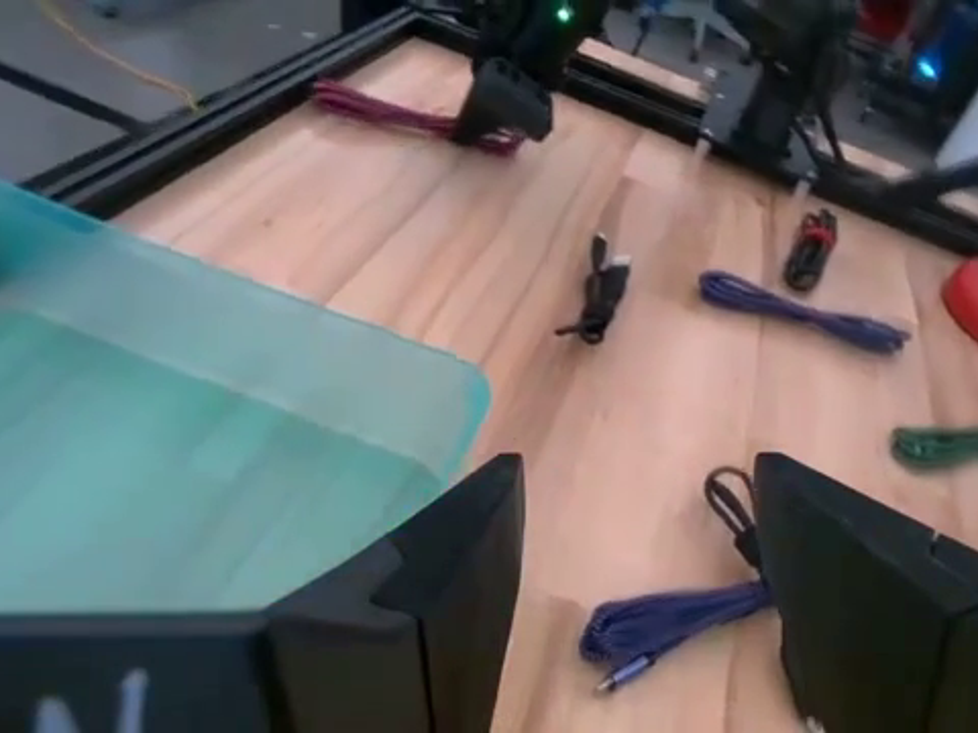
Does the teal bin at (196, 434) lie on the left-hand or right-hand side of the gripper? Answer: left
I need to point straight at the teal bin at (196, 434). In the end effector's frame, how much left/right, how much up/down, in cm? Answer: left by 18.5, down by 7.1
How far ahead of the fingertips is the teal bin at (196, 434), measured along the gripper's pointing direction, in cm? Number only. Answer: 17.0
